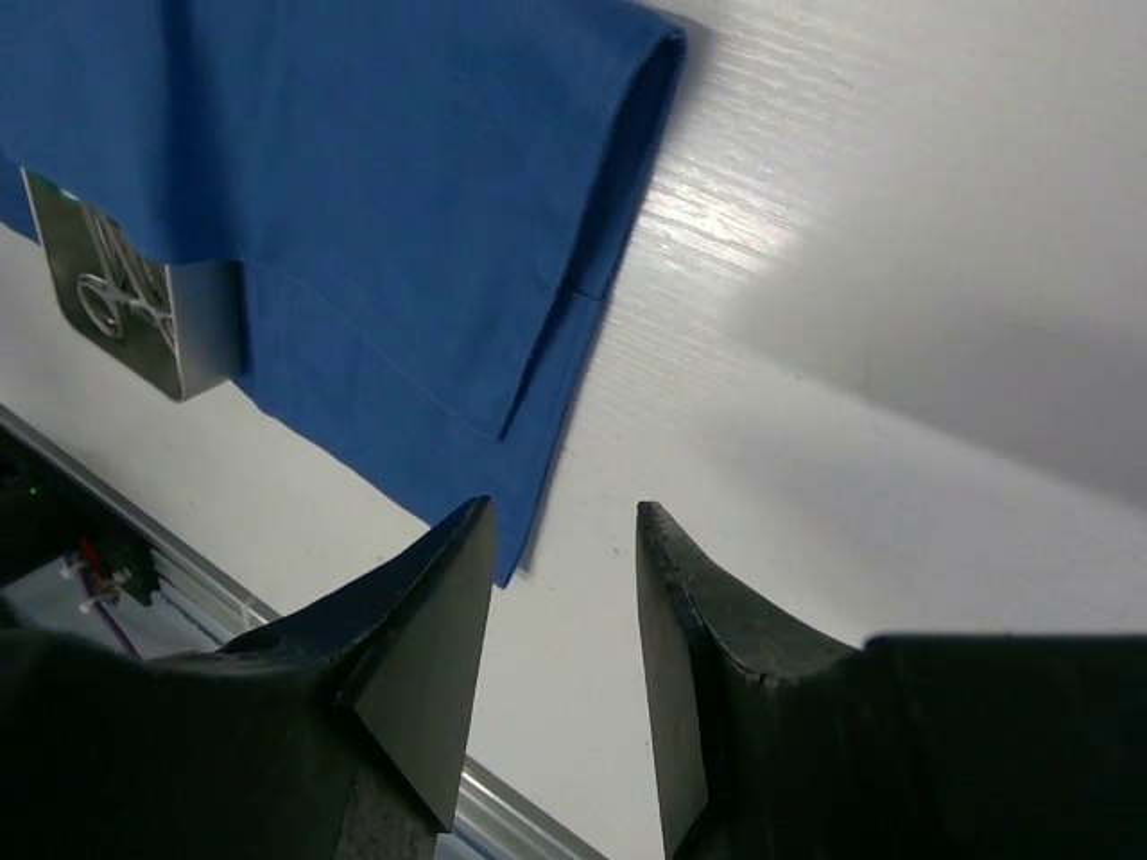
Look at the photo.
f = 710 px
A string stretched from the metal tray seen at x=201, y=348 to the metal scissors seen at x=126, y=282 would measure 4.2 cm.
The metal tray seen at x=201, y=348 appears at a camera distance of 28.8 cm.
